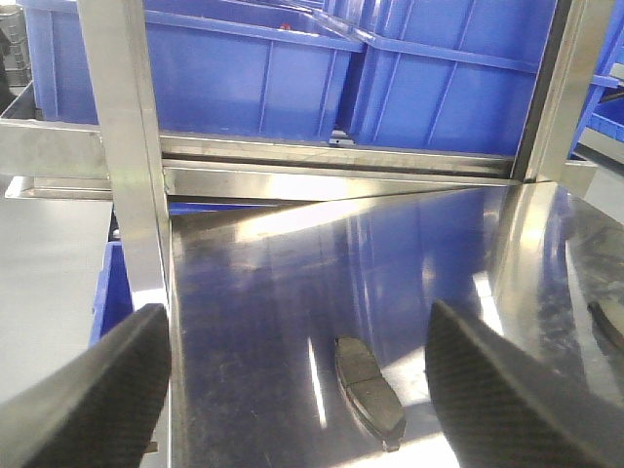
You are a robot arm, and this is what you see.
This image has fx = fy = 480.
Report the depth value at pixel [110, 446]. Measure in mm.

Depth: 88 millimeters.

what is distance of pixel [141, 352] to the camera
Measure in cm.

Roughly 10.1 centimeters.

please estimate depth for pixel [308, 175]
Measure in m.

Somewhere near 0.693 meters.

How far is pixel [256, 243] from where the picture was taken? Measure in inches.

I'd say 23.6 inches.

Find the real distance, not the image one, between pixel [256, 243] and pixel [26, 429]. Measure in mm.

Straight line: 529 millimeters.

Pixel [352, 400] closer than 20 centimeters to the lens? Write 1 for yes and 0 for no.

0

